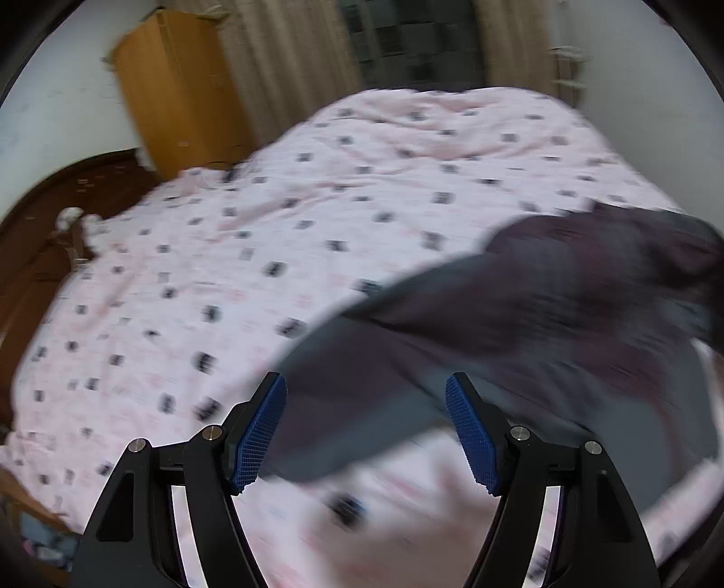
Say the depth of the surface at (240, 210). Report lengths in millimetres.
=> 635mm.
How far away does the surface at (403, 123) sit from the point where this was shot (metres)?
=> 0.642m.
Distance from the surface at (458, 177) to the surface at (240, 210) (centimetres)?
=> 53.3cm.
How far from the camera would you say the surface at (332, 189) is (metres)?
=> 0.664m.
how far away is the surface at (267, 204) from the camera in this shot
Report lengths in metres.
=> 0.642m.
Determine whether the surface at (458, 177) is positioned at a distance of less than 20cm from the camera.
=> No.
